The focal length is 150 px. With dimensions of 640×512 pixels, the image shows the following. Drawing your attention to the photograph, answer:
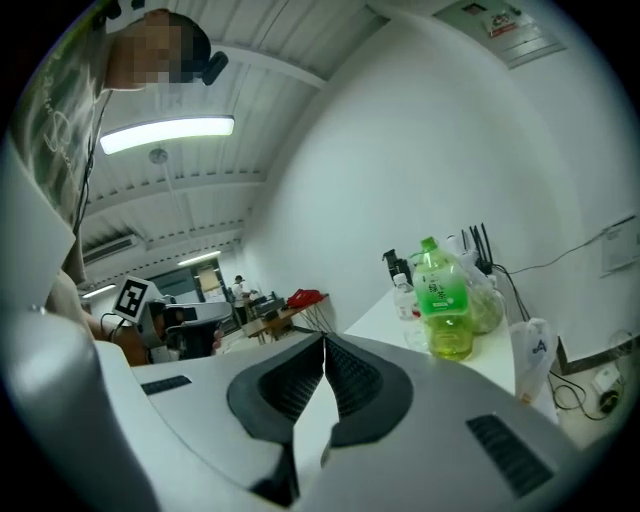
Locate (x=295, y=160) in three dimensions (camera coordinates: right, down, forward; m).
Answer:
(-0.324, -1.166, 1.577)

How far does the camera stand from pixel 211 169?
164.4cm

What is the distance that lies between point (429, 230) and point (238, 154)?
7.675ft

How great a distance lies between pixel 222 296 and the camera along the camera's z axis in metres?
4.240

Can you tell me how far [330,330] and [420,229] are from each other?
65.78 inches

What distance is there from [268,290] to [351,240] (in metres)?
2.744

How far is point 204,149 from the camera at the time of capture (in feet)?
4.256

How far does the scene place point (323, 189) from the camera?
1395 mm

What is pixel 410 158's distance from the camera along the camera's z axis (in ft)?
2.534

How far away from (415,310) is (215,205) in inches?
131.28

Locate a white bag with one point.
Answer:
(536,350)

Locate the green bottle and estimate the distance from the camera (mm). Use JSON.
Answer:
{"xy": [440, 299], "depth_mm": 246}

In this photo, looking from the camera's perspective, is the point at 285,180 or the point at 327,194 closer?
the point at 327,194

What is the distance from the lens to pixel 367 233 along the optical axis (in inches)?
46.50

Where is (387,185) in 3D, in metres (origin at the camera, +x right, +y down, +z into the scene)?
(0.451, -0.515, 0.944)

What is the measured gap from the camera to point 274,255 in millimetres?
2603

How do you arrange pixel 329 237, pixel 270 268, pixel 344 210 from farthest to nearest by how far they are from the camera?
pixel 270 268
pixel 329 237
pixel 344 210

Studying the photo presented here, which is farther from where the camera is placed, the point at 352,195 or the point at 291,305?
the point at 291,305

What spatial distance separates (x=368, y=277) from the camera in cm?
128.6
